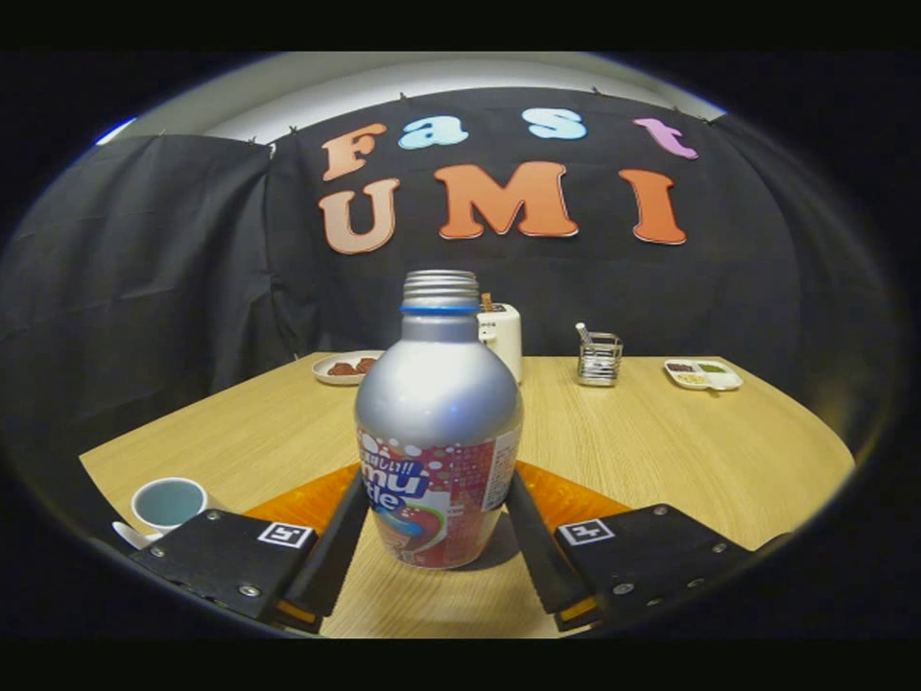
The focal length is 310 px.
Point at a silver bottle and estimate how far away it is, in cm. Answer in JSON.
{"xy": [438, 399], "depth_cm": 10.1}
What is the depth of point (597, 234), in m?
0.73
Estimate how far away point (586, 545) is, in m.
0.06
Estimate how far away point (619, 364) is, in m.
0.53
